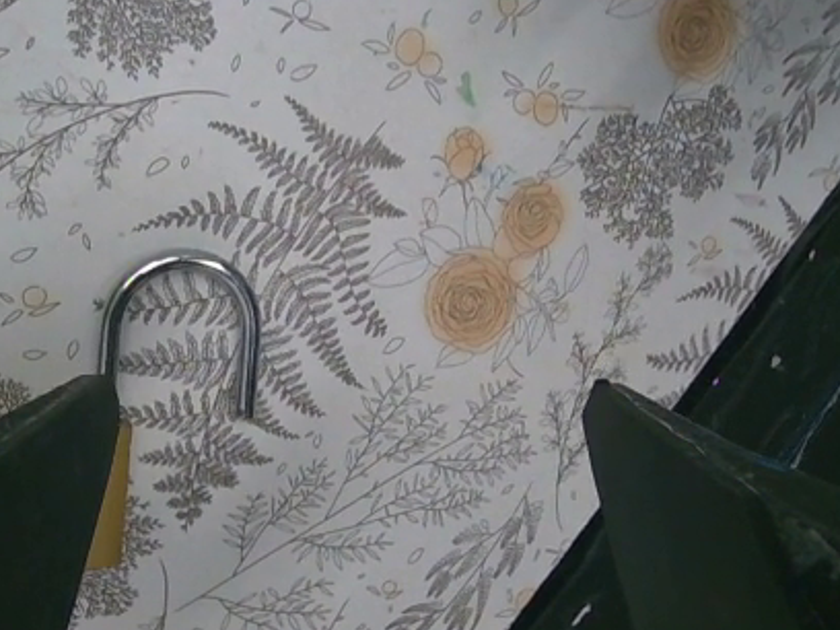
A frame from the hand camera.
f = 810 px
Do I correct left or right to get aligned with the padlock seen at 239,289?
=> Left.
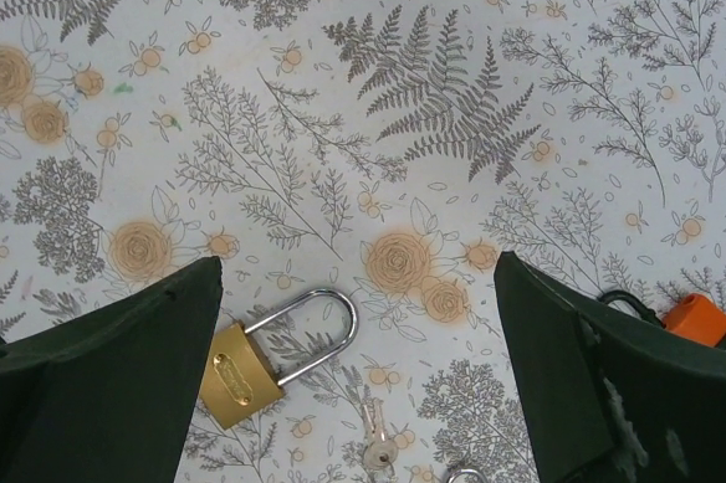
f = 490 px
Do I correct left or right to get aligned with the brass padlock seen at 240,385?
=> Left.
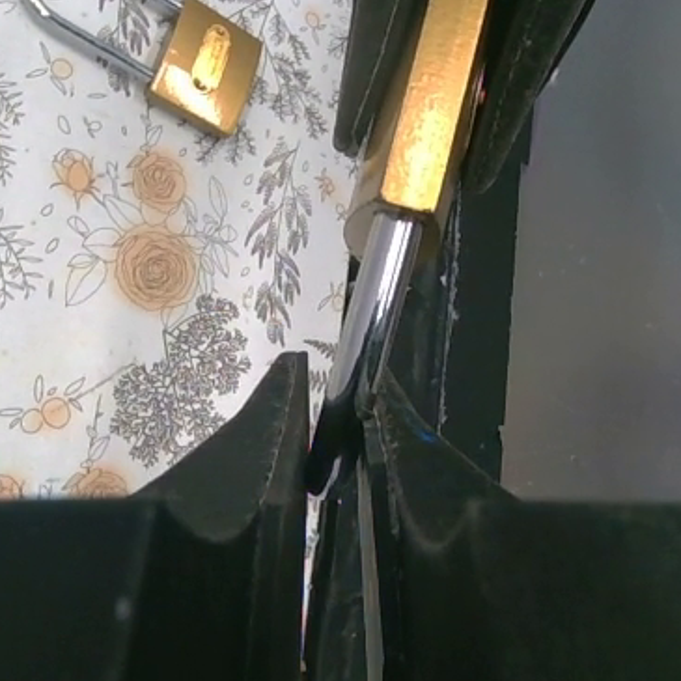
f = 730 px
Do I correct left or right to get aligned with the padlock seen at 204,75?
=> Left.
